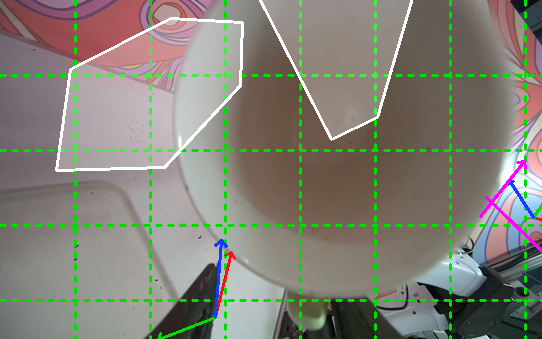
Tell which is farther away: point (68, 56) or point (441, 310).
Point (68, 56).
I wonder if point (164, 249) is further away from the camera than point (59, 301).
Yes.
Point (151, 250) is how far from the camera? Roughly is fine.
Approx. 0.31 m.
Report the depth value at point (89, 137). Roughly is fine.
Approx. 0.33 m.
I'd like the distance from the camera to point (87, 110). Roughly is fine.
Approx. 0.35 m.
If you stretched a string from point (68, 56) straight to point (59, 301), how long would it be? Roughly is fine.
Approx. 0.43 m.
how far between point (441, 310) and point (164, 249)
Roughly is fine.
Approx. 0.49 m.
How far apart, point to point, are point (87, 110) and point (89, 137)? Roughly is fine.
Approx. 0.06 m.
